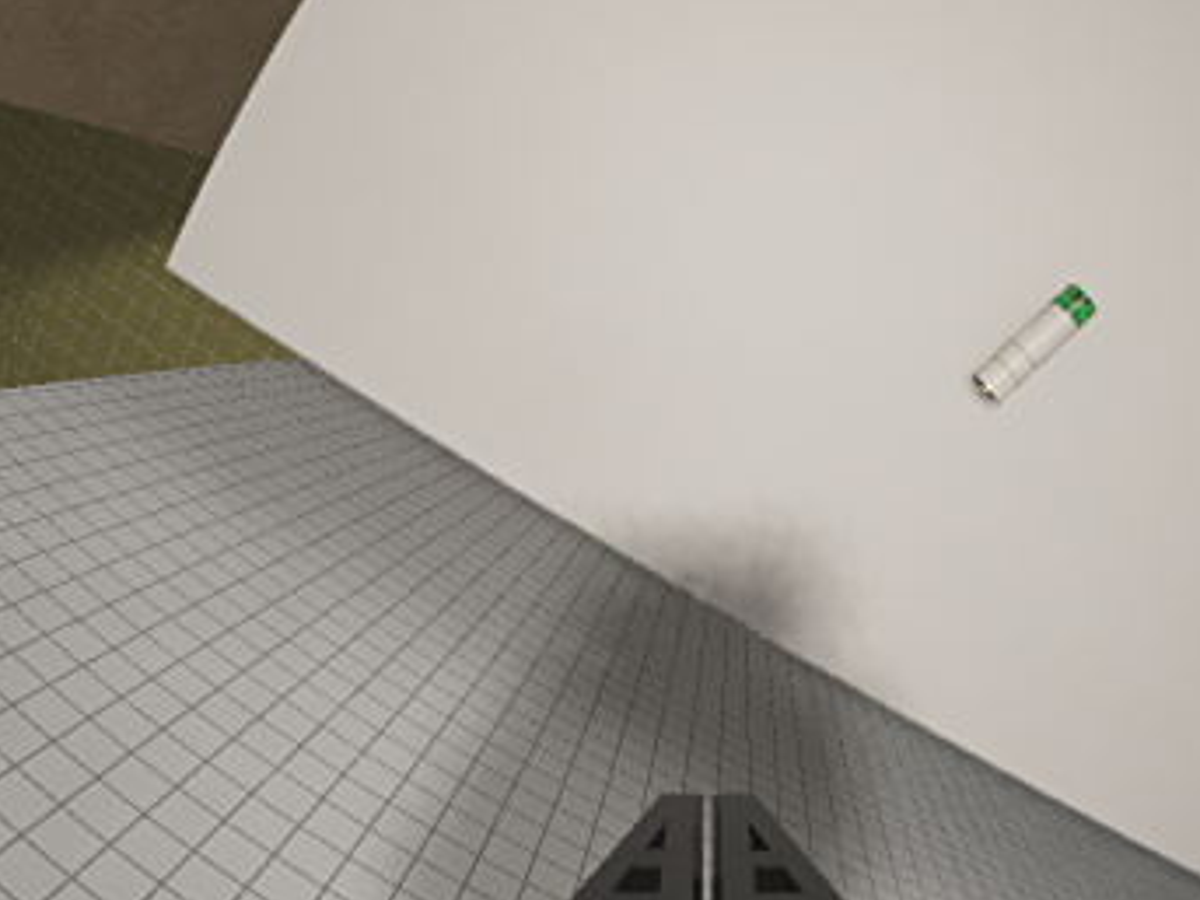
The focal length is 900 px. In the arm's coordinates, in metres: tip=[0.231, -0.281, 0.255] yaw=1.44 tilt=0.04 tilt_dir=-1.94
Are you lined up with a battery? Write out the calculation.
Battery: at (1033, 344)
Spot straight below the gripper: (733, 480)
Gap right in the picture ≈ 0.103 m
Gap up in the picture ≈ 0.051 m
Picture right, in the arm's axes = (cos(yaw), sin(yaw)) = (cos(1.44), sin(1.44)) = (0.130, 0.991)
Picture up, in the arm's axes = (-sin(yaw), cos(yaw)) = (-0.991, 0.130)
Move = gap right × picture right + gap up × picture up = 0.103 × (0.130, 0.991) + 0.051 × (-0.991, 0.130) = (-0.037, 0.109) m
New position = tip + move = (0.231, -0.281) + (-0.037, 0.109) = (0.194, -0.172) m
Length of the move = √((-0.037)² + 0.109²) = 0.115 m
Lined up (within 0.02 m)? 0.115 ≥ 0.02, so no
